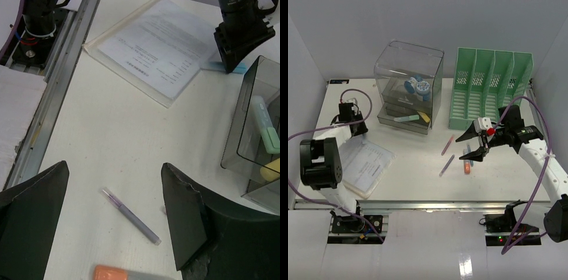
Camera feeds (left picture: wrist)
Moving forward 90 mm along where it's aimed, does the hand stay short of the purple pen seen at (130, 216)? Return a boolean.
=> False
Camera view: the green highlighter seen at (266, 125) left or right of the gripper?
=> Right.
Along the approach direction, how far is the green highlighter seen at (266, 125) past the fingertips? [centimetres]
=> 19.2 cm.
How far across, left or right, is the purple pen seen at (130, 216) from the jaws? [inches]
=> 0.7 in right.
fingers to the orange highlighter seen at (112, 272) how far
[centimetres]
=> 22.5 cm.
